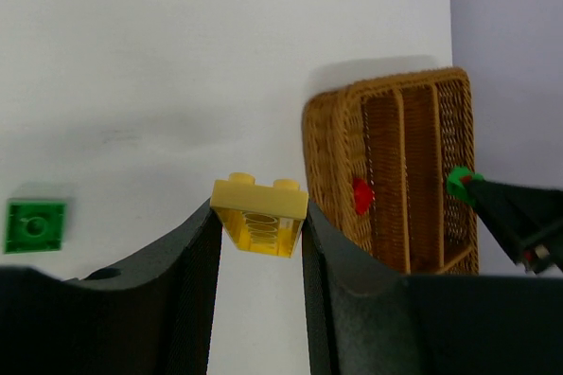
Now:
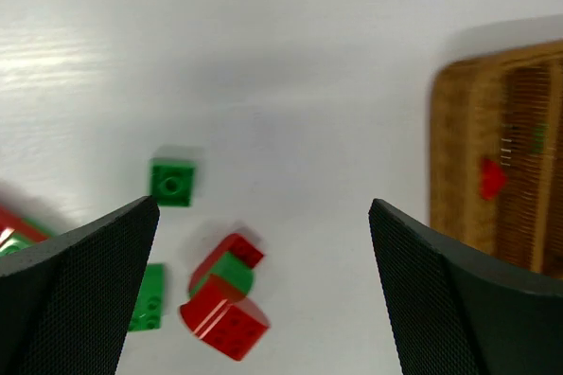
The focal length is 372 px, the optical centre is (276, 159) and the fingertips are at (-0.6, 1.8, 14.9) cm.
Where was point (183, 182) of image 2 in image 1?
[50, 223]
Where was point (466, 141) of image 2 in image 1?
[338, 161]
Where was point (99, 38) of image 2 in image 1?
out of view
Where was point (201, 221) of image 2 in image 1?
[76, 266]
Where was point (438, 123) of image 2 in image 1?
[312, 147]
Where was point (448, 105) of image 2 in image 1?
[318, 130]
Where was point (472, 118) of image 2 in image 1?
[340, 140]
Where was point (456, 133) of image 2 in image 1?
[328, 154]
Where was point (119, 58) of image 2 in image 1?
out of view
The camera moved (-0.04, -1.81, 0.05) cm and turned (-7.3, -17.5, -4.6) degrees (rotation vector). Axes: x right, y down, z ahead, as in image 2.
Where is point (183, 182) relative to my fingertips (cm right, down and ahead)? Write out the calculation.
Same point in image 1: (50, 223)
Lens distortion: small
Corrected for the turn = (50, 223) rotated by (7.3, 17.5, 4.6) degrees = (184, 158)
Shift in y = 158 - 182 = -24 px
Pixels from centre = 158 - 159 = -1 px
Depth = (focal length × move down - pixels from centre × move ahead) / shift = (372 × (-1.81) - (-1) × 0.05) / (-24) = (-673.32 - (-0.05)) / (-24) = -673.27 / (-24) = 28.1 cm
Right of the camera = (x - centre x) × depth / focal length = (183 - 276) × 28.1 / 372 = -7.0 cm
Down from the camera = (y - centre y) × depth / focal length = (182 - 159) × 28.1 / 372 = 1.7 cm
Offset = (right, down, depth) - fingertips = (-7.0, 1.7, 28.1) - (-0.6, 1.8, 14.9) = (-6.4, -0.1, 13.2) cm
Between the fingers? no
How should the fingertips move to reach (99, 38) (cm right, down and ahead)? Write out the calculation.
Same point in image 1: out of view, so can't triangulate
Depth ≈ 25.1 cm
Right of the camera ≈ -12.1 cm
Down from the camera ≈ -8.3 cm
Offset = (right, down, depth) - fingertips = (-12.1, -8.3, 25.1) - (-0.6, 1.8, 14.9) = (-11.5, -10.1, 10.2) cm
Between the fingers? no
